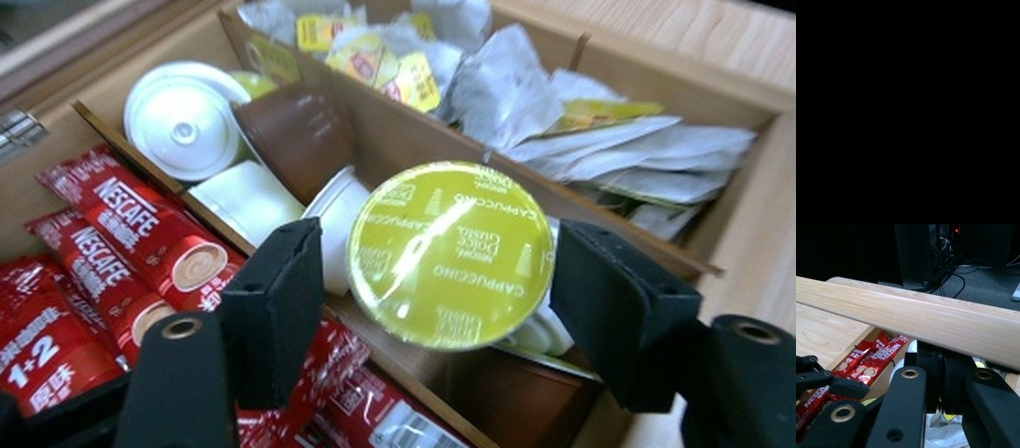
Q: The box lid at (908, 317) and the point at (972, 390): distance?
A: Measured in 3D, the distance from the box lid at (908, 317) to the point at (972, 390) is 0.033 metres.
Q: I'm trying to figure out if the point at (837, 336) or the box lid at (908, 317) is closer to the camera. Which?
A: Between the point at (837, 336) and the box lid at (908, 317), the one that comes first in depth is the box lid at (908, 317).
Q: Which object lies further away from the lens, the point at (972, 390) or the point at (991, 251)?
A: Of the point at (972, 390) and the point at (991, 251), the one sitting further away is the point at (991, 251).
